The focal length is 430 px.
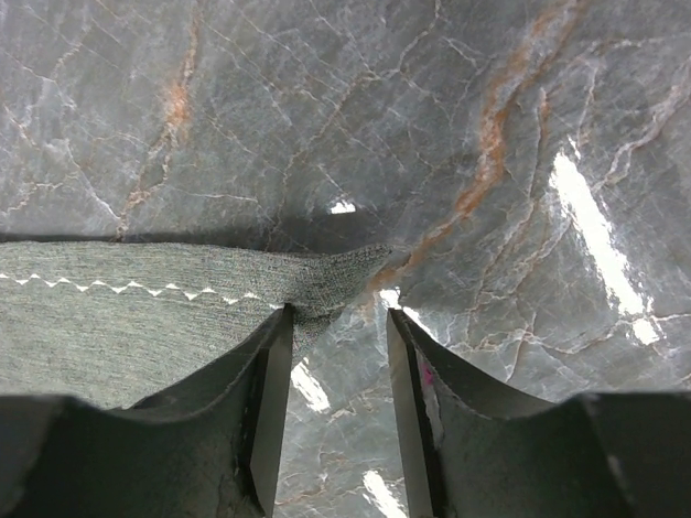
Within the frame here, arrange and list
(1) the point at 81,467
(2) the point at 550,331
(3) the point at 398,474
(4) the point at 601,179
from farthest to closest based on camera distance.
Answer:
(3) the point at 398,474 > (2) the point at 550,331 > (4) the point at 601,179 > (1) the point at 81,467

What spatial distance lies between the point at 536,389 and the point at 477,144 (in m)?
0.09

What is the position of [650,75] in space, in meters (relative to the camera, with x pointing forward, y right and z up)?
(0.111, 0.080, 0.048)

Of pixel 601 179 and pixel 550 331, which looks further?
pixel 550 331

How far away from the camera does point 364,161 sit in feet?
0.47

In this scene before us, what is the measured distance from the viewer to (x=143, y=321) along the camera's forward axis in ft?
0.68

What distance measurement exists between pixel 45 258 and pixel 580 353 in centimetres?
24.1

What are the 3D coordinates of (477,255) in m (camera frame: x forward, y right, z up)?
(0.143, 0.044, 0.001)

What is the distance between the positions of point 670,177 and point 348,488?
18.1 cm

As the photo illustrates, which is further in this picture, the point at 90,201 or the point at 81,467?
the point at 90,201

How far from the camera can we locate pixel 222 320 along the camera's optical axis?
0.19m

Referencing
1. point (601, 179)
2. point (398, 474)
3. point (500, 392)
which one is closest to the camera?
point (500, 392)

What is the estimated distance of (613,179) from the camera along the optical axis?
0.12 metres

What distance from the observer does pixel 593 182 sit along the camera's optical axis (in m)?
0.12

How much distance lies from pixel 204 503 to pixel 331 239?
10.6cm

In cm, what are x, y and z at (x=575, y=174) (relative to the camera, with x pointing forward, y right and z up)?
(12.5, 6.7, 2.5)

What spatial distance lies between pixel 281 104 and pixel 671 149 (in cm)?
11.7

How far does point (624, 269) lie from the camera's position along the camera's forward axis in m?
0.13

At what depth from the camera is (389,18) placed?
126mm

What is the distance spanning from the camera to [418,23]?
12.4cm

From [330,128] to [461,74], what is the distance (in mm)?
44

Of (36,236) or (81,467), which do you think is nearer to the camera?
(81,467)

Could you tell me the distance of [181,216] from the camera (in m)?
0.18
